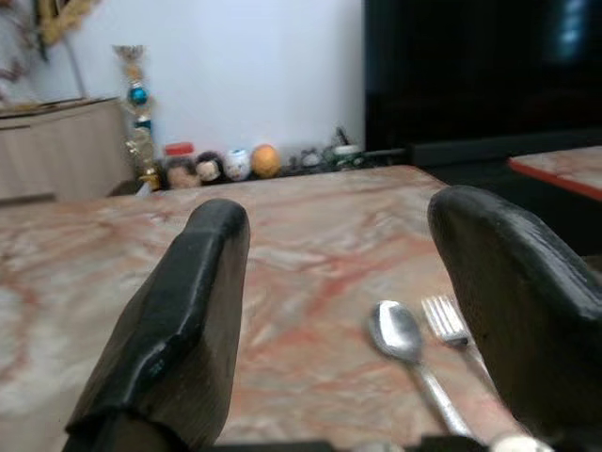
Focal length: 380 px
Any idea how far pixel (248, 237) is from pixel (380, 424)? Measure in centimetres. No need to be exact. It's about 20 centimetres.
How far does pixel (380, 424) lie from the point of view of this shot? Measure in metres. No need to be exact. Estimated at 0.25 metres.
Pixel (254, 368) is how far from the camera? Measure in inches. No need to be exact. It's about 12 inches away.
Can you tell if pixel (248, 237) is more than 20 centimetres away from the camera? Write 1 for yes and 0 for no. 0
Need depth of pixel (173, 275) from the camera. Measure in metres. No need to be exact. It's roughly 0.06 metres from the lens.
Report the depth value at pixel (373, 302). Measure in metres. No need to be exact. Looks like 0.37 metres.
